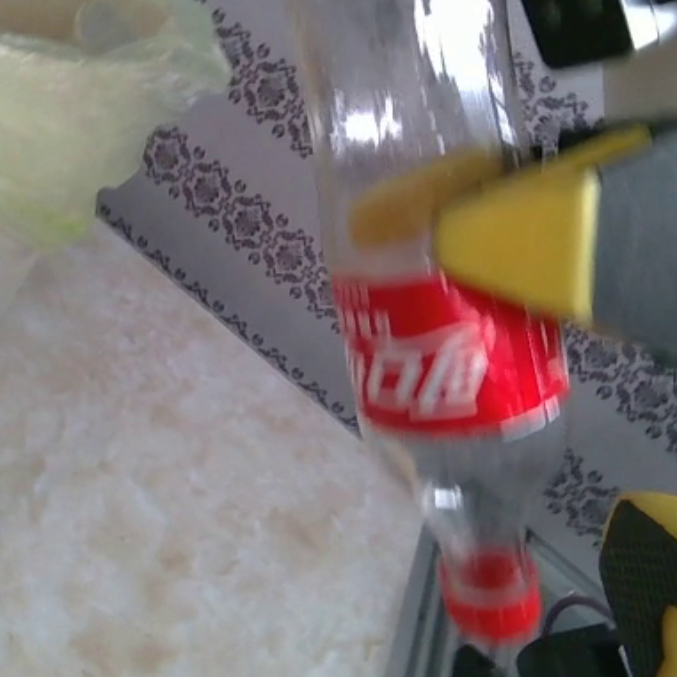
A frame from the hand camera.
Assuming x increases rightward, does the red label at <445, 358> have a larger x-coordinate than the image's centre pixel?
yes
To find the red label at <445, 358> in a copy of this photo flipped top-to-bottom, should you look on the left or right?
right
